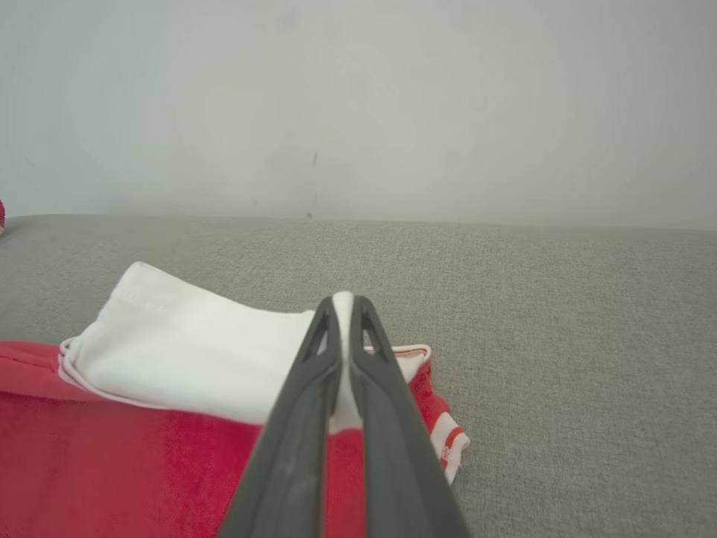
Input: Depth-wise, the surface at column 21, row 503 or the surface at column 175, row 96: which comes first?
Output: The surface at column 21, row 503.
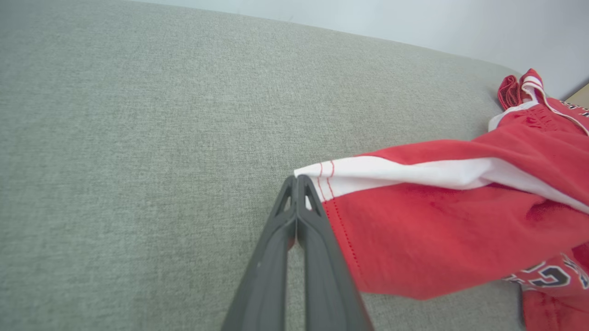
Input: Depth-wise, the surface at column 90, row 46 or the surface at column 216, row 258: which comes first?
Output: The surface at column 216, row 258.
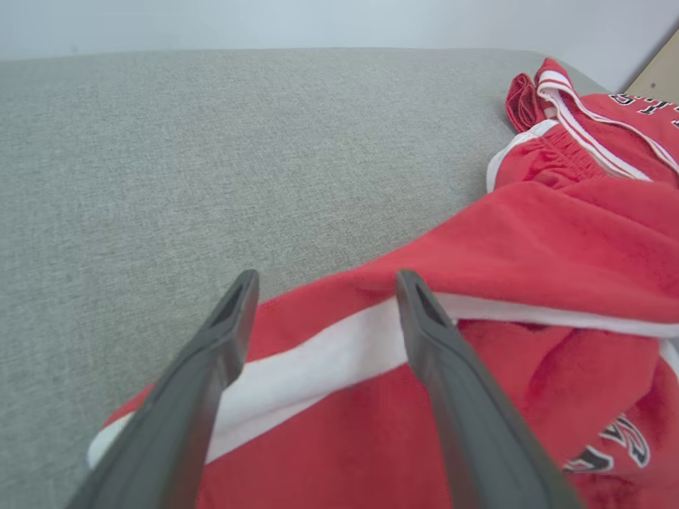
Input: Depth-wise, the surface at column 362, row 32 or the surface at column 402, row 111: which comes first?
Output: The surface at column 402, row 111.
